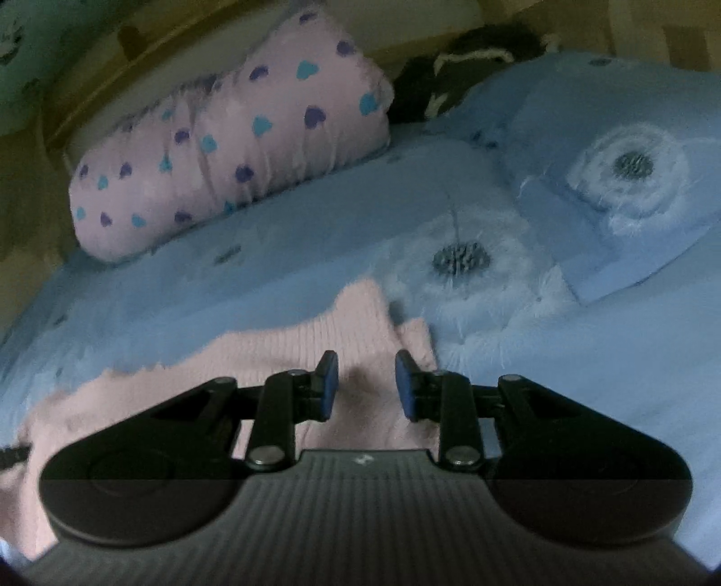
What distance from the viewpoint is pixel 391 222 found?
36.2cm

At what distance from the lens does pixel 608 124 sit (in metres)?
0.237

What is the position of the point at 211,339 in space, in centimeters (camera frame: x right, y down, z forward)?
(-14.0, 5.3, 27.5)

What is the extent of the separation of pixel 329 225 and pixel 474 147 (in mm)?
289

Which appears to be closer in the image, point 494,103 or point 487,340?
point 487,340

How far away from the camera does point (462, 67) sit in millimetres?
761

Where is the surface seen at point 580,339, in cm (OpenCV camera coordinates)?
(11.4, 3.2, 15.0)

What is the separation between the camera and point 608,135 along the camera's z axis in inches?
8.87

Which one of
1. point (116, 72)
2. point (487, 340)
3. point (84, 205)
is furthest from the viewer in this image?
point (116, 72)

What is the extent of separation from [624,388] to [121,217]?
2.888 feet

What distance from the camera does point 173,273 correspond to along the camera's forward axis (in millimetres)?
513

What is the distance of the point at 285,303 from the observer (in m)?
0.281

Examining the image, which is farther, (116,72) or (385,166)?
(116,72)

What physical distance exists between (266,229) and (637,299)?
502 millimetres

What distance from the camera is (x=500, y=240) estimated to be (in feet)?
0.827

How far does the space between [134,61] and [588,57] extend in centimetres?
134.3

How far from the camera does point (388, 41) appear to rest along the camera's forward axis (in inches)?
37.40

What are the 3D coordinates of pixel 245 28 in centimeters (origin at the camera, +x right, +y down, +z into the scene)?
(-43.2, -89.4, 88.4)

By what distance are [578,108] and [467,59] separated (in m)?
0.616

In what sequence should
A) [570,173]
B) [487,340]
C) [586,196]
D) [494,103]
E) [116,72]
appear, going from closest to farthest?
[487,340], [586,196], [570,173], [494,103], [116,72]

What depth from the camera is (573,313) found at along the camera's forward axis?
0.542ft

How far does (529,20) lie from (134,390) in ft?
3.805

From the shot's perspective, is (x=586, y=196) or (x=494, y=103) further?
(x=494, y=103)
